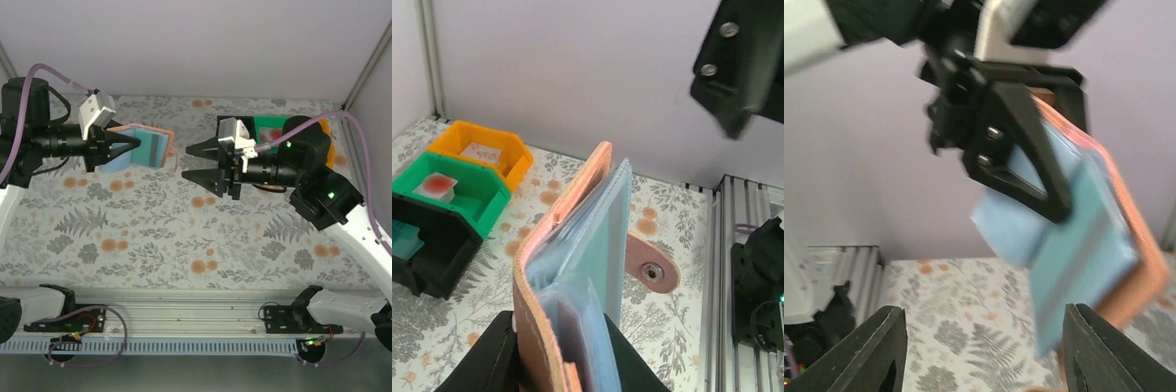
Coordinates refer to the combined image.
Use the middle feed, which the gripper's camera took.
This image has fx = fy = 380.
Q: distance between the orange bin at 516,168 and the teal credit card at 395,237 (centimetres)? 25.9
Depth to the orange bin at 516,168, please. Report lengths in centimetres. 73.4
How far is the black bin at 460,268 to the point at 462,10 (centimetres)? 55.9
Camera distance of the black bin at 460,268 (centimetres)? 56.1
Distance between the green bin at 492,211 and the point at 476,51 please
Report lengths in centimetres. 40.8
Determine whether the point at 567,116 is positioned at a distance of less than 38 cm from the camera. no
